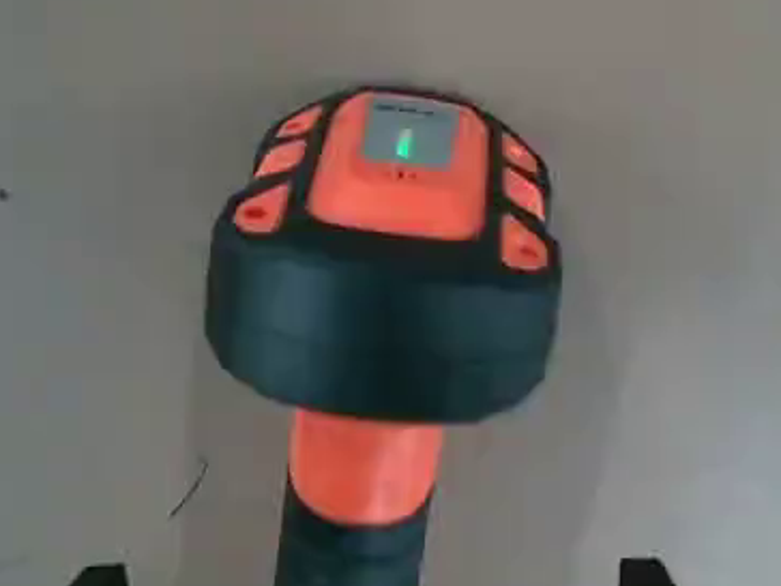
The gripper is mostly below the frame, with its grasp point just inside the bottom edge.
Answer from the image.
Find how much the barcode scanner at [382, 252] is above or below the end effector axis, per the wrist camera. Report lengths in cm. Estimate: 6.0 centimeters up.
